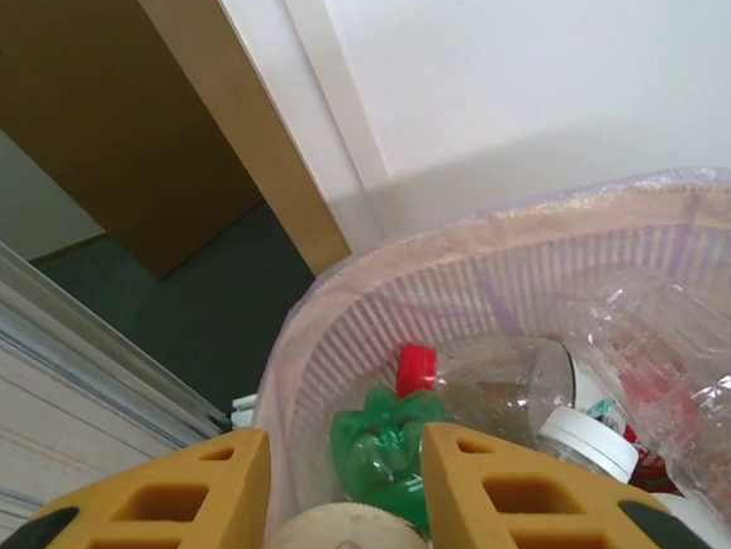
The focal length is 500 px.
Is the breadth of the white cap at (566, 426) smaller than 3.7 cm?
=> yes
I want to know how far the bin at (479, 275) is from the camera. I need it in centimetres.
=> Close to 26.2 cm.
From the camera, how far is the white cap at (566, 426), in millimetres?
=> The depth is 224 mm.
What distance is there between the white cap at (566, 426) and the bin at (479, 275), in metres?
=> Close to 0.084 m.
